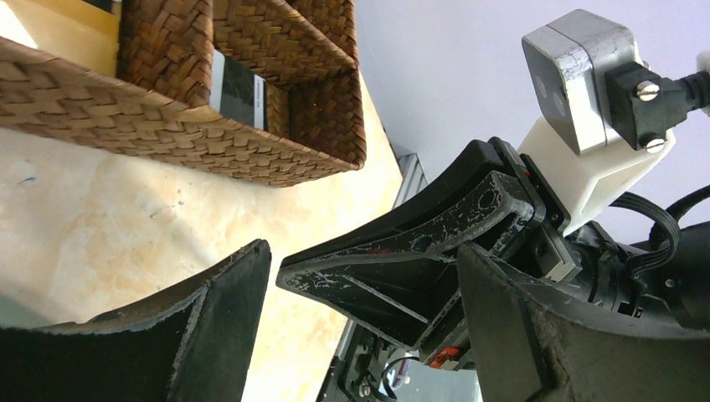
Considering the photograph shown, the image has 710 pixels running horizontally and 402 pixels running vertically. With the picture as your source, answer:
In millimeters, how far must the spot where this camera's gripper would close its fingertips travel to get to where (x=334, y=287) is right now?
43

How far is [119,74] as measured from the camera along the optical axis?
7.96 inches

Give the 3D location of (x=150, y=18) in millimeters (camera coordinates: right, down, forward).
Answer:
(-114, -99, 194)

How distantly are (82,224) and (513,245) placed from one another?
20.8 cm

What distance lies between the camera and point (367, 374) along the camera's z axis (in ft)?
1.263

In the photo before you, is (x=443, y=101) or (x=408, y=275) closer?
(x=408, y=275)

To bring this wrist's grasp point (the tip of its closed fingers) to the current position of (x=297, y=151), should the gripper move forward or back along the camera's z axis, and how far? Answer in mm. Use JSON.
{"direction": "forward", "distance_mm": 76}

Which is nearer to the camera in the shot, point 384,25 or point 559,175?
point 559,175

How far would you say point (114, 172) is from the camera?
0.658ft

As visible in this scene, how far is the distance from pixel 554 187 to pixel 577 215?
1.6 cm

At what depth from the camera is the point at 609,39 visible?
11.2cm

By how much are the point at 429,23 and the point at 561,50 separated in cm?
44.0

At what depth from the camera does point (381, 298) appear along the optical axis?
177 mm

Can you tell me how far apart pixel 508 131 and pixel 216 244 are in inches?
19.13

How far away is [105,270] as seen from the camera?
19.1cm

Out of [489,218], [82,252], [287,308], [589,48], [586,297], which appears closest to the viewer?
[589,48]

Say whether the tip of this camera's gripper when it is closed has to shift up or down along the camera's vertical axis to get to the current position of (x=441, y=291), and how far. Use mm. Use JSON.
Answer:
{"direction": "down", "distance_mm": 23}

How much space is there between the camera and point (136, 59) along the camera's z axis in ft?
0.645

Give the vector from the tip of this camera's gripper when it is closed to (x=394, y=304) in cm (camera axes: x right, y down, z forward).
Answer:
(1.6, 3.1, 2.7)

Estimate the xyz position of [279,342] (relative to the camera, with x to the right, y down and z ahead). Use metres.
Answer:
(-0.067, 0.116, 0.296)

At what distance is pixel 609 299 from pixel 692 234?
0.140ft

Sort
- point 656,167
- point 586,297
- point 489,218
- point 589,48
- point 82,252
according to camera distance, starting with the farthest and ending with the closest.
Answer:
point 656,167, point 82,252, point 586,297, point 489,218, point 589,48

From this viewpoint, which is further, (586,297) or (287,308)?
(287,308)

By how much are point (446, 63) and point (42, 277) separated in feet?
1.703

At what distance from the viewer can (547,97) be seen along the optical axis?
14.0cm

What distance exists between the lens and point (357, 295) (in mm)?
184

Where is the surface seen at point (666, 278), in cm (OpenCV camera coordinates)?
(13.1, 3.3, 15.3)
